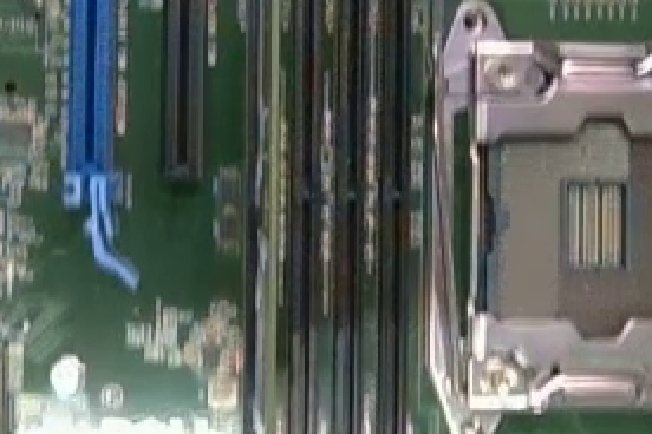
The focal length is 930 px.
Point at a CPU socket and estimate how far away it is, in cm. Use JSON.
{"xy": [601, 277], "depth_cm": 21.5}
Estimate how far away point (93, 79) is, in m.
0.21
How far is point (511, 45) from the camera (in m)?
0.21
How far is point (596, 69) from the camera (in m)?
0.21
